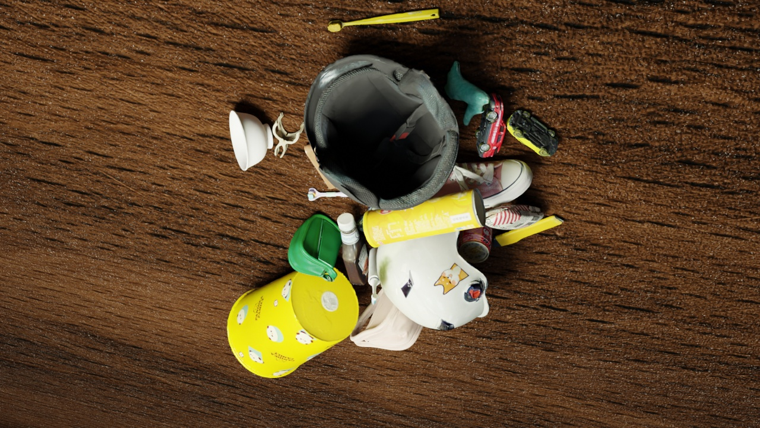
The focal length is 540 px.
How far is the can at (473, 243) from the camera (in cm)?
111.5
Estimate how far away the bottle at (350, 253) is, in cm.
120.7
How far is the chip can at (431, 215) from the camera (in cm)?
97.8
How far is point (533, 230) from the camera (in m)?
1.121
